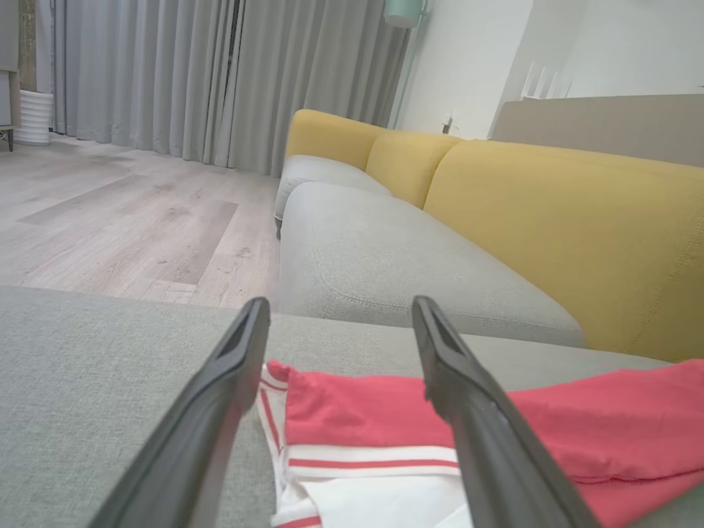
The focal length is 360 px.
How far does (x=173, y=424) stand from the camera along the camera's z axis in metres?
0.06

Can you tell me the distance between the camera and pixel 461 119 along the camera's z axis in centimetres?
211.4

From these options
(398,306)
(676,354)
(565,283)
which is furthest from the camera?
(565,283)

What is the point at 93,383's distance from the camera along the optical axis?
0.732 feet

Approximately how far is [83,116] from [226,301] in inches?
121.68

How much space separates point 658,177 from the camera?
70.5 centimetres

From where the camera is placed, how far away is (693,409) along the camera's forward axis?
30.1 cm

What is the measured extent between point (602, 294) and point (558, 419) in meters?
0.59

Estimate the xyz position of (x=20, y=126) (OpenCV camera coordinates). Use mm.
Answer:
(-2118, -884, 2156)

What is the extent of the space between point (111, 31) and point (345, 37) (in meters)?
1.96

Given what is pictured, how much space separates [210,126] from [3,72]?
152.8 cm

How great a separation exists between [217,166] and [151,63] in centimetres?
98.0

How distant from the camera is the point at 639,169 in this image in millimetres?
757

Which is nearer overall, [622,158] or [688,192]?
[688,192]

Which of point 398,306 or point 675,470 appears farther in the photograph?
point 398,306

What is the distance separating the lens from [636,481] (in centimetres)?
23.7

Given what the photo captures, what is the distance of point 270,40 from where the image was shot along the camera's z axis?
10.297 feet

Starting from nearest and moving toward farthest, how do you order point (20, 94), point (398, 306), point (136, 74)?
1. point (398, 306)
2. point (20, 94)
3. point (136, 74)

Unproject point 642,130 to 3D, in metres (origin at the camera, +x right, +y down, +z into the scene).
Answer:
(0.845, -0.388, 1.058)

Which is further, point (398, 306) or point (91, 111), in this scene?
point (91, 111)

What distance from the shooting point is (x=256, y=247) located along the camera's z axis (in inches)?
62.63

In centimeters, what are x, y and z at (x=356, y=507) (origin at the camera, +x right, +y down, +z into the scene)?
(0.2, 11.7, 16.5)

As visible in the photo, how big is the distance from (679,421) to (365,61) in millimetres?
3664
